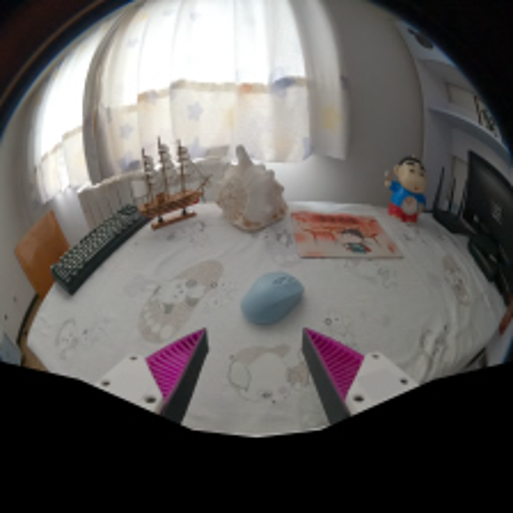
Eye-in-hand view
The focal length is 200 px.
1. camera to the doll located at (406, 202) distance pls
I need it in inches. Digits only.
18.7
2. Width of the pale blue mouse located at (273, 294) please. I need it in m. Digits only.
0.086
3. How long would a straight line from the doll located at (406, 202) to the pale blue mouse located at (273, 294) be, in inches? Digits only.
21.0
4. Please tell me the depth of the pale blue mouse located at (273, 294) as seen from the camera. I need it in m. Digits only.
0.270
